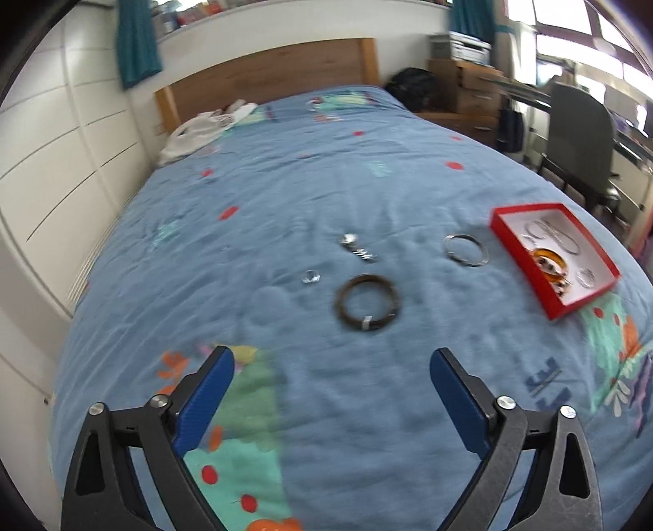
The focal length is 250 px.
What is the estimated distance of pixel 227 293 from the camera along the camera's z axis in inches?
13.23

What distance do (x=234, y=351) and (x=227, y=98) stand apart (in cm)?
172.4

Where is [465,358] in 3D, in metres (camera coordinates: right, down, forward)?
(0.144, 0.086, 0.235)

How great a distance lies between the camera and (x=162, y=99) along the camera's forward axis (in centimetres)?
108.9

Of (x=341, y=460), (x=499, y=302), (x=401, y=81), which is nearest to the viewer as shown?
(x=341, y=460)

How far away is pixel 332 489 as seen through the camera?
0.170m

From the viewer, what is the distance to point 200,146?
1034mm

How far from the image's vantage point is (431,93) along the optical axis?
1.325 metres

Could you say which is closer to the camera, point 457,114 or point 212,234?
point 212,234

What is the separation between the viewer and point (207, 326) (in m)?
0.304

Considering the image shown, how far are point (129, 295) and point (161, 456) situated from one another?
482 millimetres

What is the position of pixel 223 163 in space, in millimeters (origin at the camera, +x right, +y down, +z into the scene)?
(-378, -400, 758)

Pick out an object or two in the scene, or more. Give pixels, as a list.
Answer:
- dark bangle (366, 302)

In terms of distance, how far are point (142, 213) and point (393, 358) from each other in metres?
0.837

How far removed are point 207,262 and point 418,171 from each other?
489mm

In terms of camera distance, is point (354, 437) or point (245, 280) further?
point (245, 280)

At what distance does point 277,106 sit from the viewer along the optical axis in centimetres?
115.4

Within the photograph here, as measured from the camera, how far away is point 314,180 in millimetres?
534
